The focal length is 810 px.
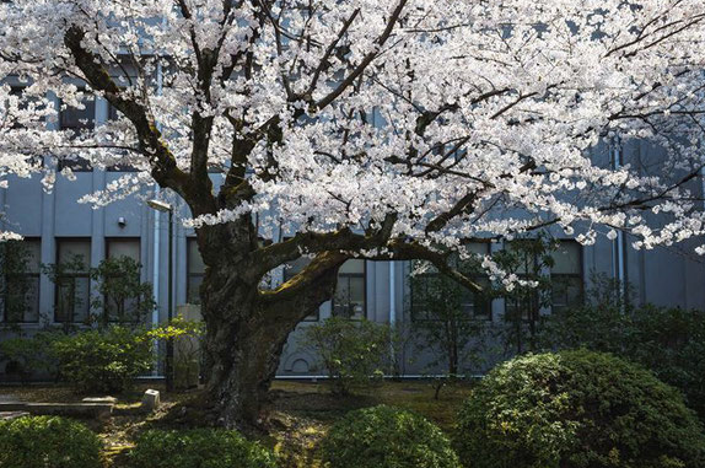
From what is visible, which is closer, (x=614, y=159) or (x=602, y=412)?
(x=602, y=412)

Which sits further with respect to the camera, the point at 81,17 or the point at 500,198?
the point at 500,198

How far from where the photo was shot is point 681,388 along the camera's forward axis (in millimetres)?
11777

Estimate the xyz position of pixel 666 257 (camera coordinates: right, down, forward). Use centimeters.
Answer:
(702, 52, 1807)

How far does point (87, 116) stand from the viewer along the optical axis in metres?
19.7

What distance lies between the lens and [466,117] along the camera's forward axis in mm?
9161

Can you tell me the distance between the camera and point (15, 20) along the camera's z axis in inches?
319

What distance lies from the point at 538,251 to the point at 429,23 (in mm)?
6618

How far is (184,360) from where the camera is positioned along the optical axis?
46.5 ft

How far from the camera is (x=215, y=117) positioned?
9.88 metres

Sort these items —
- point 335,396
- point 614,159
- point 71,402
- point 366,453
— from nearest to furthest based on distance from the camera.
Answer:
point 366,453 → point 71,402 → point 335,396 → point 614,159

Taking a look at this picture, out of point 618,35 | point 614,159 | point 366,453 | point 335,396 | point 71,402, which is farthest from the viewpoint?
point 614,159

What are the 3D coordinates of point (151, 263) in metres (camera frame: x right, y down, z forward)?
(-4.72, 0.69, 19.22)

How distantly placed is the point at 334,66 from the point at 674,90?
5.34 meters

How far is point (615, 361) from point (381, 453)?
2842 millimetres

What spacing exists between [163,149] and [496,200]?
474 cm

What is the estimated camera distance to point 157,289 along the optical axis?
19041mm

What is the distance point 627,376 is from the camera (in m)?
8.44

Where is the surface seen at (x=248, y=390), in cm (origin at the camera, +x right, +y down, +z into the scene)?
(-129, 194, 1016)

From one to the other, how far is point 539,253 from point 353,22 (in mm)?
7701

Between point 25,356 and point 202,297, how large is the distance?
896cm

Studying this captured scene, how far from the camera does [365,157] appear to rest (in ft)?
33.6

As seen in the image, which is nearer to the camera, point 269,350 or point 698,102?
point 269,350
